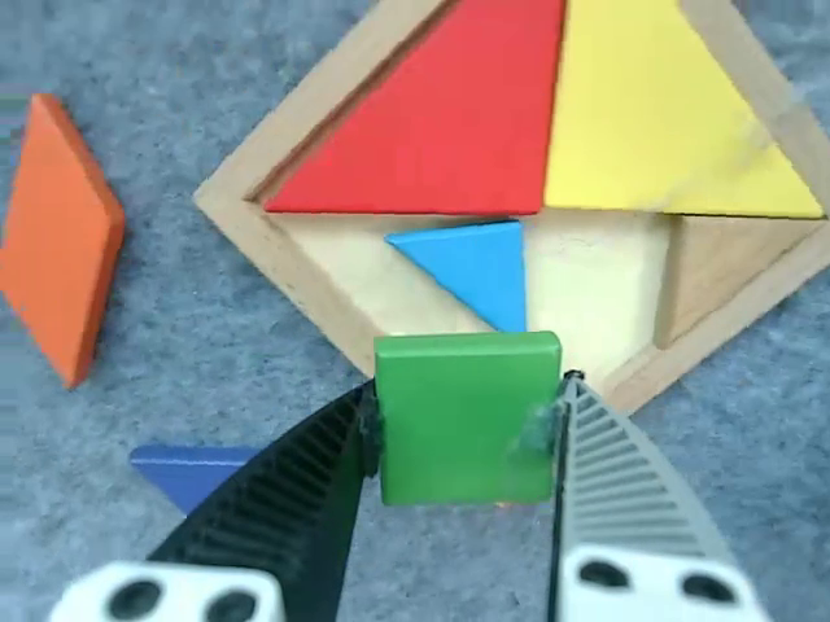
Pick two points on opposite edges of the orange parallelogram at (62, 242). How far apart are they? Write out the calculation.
True span ≈ 7.0 cm
Endpoints: (62, 104), (62, 379)
Span in pixels = 379 - 104 = 275 px
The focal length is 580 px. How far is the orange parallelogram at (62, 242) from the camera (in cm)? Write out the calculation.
Distance = focal length * true span / span in pixels = 580 * 7.0 / 275 = 14.8 cm
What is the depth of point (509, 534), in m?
0.174
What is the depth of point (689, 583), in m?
0.072
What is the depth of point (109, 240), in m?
0.148
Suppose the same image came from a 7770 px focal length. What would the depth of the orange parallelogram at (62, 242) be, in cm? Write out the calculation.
Distance = focal length * true span / span in pixels = 7770 * 7.0 / 275 = 197.8 cm
